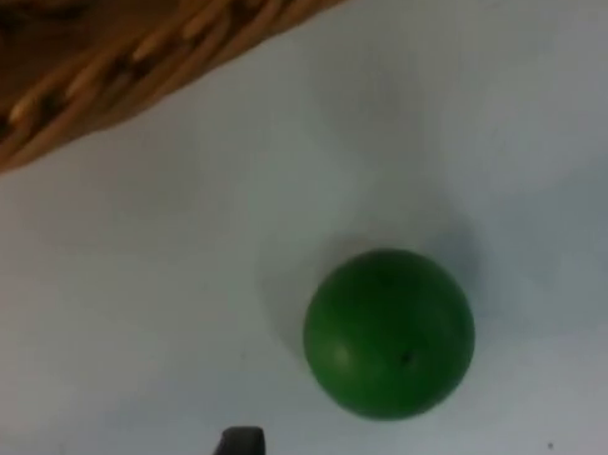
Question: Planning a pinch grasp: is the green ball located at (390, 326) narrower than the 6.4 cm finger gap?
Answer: yes

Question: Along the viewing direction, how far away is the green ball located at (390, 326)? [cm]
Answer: It's 18.2 cm away.

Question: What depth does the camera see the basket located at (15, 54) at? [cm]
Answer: Somewhere near 18.6 cm.

